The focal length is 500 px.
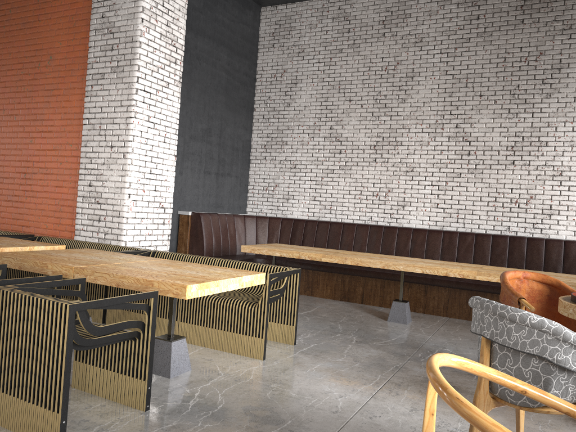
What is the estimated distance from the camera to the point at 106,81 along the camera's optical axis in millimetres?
6025

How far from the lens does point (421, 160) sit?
25.7ft

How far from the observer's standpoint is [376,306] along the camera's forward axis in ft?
23.2

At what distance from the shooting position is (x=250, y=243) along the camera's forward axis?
8204 millimetres

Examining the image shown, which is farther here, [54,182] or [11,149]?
[11,149]

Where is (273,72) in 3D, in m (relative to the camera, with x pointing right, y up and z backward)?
(-0.26, 2.42, -9.09)

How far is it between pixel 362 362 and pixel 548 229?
4.17 m

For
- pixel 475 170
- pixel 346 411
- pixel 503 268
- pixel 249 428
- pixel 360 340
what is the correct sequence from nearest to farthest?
pixel 249 428 → pixel 346 411 → pixel 360 340 → pixel 503 268 → pixel 475 170

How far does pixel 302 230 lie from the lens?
8.16 m

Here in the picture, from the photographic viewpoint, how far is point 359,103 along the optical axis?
8.33m

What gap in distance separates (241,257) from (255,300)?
3.10 meters

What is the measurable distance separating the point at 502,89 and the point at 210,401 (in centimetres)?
627

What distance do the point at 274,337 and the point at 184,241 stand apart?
3.06m

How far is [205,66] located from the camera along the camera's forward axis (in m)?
7.86

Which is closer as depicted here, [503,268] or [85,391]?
[85,391]

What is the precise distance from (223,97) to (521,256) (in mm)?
5175

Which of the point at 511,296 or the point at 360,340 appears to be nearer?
the point at 511,296

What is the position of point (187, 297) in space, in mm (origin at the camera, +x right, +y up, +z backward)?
(-623, -571, -3096)

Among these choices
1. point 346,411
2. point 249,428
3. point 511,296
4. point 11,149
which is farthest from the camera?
point 11,149

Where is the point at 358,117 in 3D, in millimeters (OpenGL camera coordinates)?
(1169, 1478, -8328)

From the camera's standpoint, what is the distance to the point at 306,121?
876 cm

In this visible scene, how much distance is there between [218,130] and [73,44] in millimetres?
2616

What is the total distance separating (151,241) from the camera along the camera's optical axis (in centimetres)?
621
